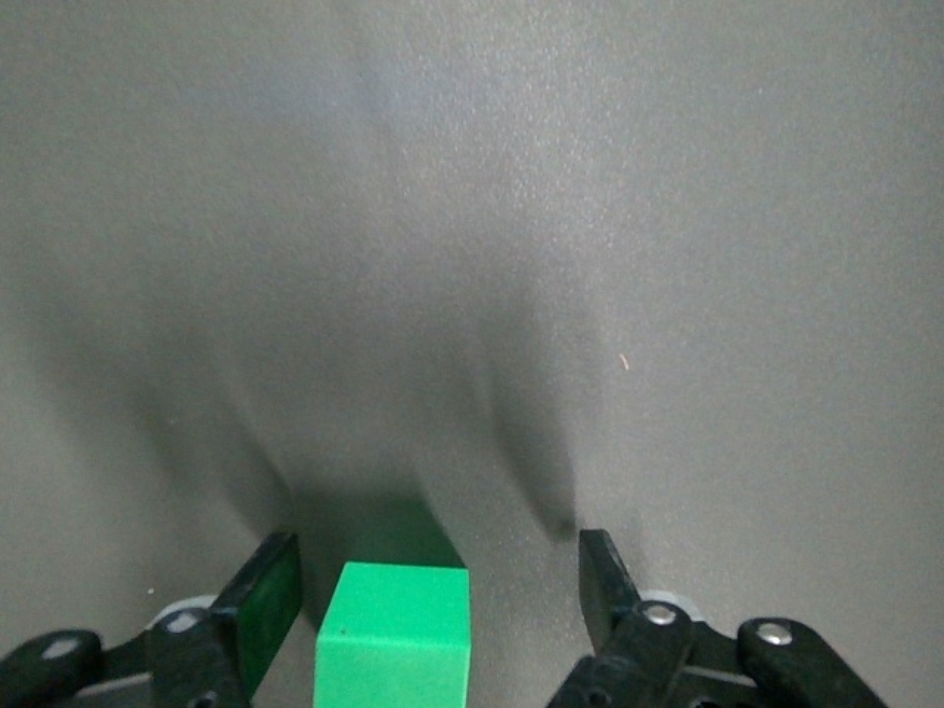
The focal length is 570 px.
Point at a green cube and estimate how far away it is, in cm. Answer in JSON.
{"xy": [394, 634], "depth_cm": 13.0}
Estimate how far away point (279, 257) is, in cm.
14.4
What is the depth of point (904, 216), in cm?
14.8
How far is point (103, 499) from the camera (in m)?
0.152
